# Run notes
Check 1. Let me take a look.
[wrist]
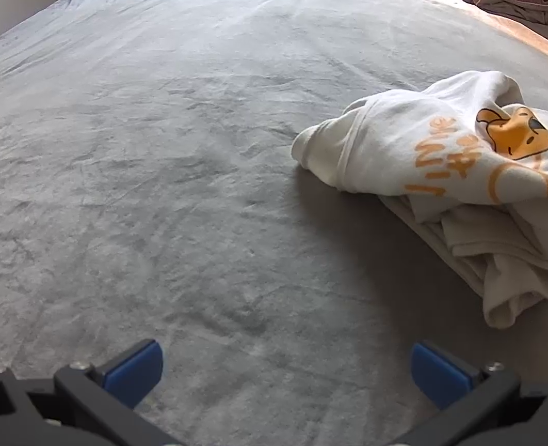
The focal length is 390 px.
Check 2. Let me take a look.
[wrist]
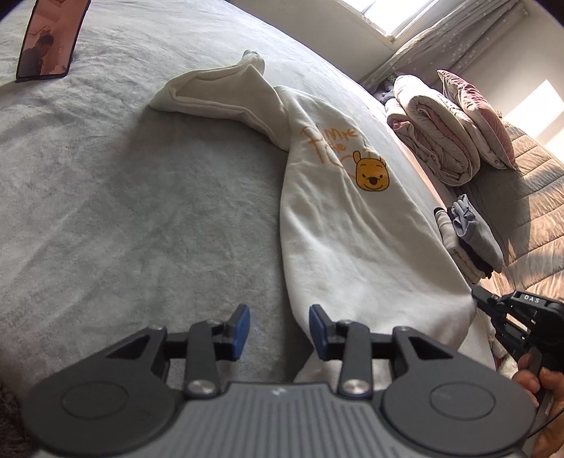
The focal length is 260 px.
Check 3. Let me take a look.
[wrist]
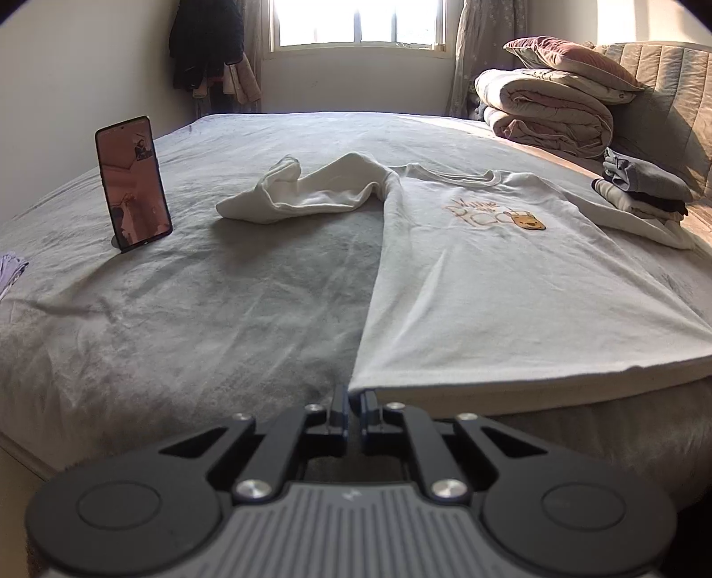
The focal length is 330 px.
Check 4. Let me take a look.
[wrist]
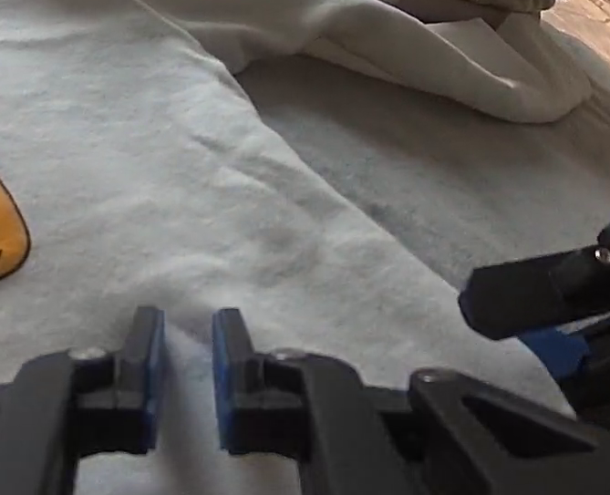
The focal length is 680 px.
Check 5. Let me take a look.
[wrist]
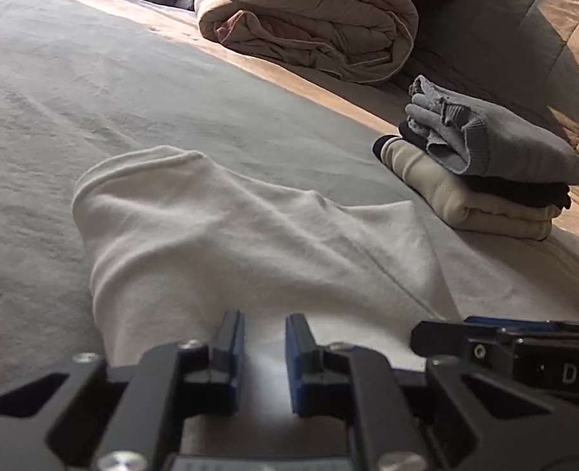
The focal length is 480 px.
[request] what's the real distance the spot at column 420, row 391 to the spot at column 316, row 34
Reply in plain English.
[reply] In the real scene, the spot at column 420, row 391 and the spot at column 316, row 34 are separated by 102.8cm, point to point.
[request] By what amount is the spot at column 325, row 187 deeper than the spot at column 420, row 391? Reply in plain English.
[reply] With the spot at column 420, row 391 set to zero depth, the spot at column 325, row 187 sits at 32.2cm.
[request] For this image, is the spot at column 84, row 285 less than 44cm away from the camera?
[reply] Yes
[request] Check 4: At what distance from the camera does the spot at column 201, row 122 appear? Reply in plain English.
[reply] The spot at column 201, row 122 is at a depth of 22.5cm.
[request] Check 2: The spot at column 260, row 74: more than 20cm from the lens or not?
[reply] Yes
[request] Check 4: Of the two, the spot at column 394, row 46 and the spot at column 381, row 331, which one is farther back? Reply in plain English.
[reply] From the camera's viewpoint, the farther of the spot at column 394, row 46 and the spot at column 381, row 331 is the spot at column 394, row 46.
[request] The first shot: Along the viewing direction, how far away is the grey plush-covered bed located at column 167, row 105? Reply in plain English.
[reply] The estimated depth of the grey plush-covered bed located at column 167, row 105 from the camera is 41.6cm.
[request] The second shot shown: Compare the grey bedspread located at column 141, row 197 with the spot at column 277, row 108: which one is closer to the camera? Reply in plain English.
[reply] Measured from the camera, the closer of the grey bedspread located at column 141, row 197 and the spot at column 277, row 108 is the grey bedspread located at column 141, row 197.
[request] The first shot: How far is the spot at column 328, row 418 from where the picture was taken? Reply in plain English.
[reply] The z-distance from the camera to the spot at column 328, row 418 is 17.9cm.
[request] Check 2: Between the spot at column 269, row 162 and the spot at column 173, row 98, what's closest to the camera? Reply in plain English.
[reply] When the spot at column 269, row 162 and the spot at column 173, row 98 are compared by distance to the camera, the closer is the spot at column 173, row 98.
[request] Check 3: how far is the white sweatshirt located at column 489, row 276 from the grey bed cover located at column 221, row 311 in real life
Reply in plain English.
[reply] In the real scene, the grey bed cover located at column 221, row 311 and the white sweatshirt located at column 489, row 276 are separated by 21.9cm, point to point.
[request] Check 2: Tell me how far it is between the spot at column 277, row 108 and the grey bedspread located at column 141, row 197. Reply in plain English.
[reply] Taking depth into account, the spot at column 277, row 108 and the grey bedspread located at column 141, row 197 are 22.0cm apart.
